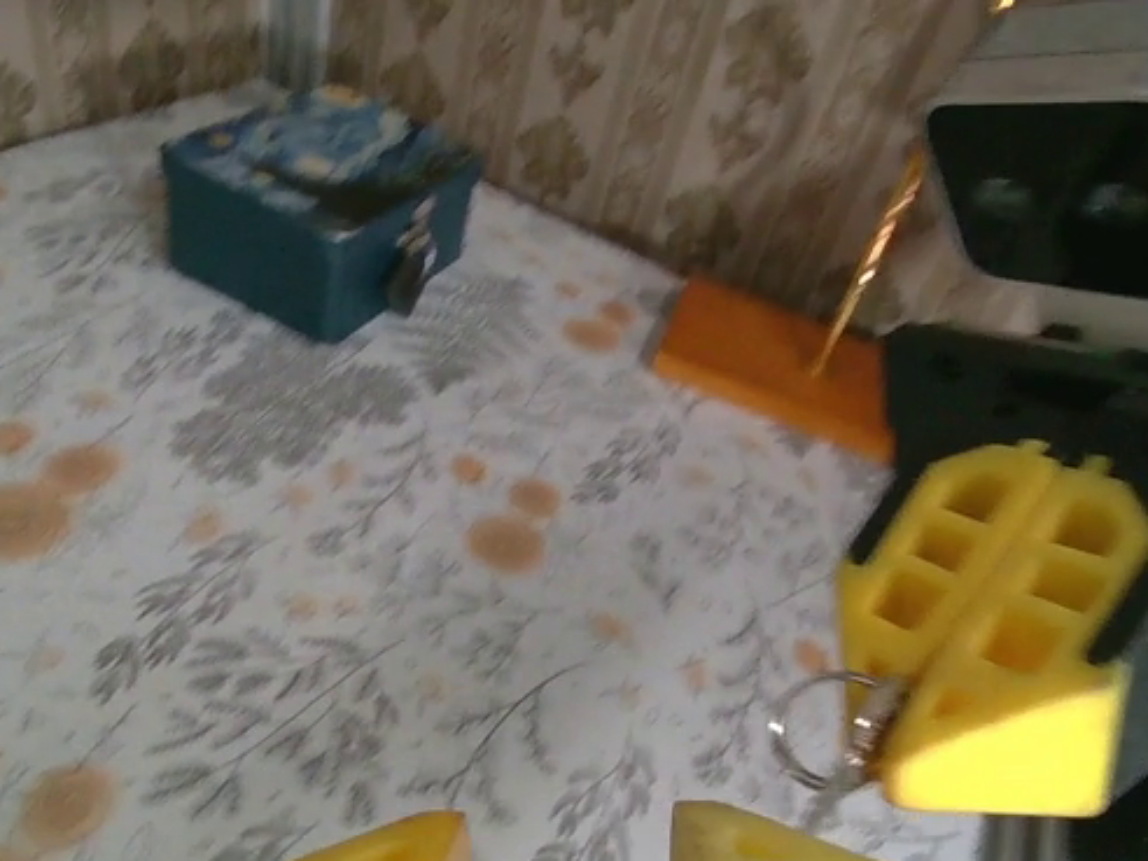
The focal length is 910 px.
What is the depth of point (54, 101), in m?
0.638
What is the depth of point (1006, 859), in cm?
39.3
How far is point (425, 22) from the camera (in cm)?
75.3
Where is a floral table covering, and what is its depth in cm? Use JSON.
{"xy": [185, 593], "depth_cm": 38.9}
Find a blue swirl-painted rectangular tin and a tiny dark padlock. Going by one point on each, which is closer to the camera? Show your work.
Blue swirl-painted rectangular tin: at (316, 204), depth ≈ 50.5 cm
Tiny dark padlock: at (418, 250), depth ≈ 56.6 cm
Comparison: 50.5 < 56.6
Closer to the camera: blue swirl-painted rectangular tin
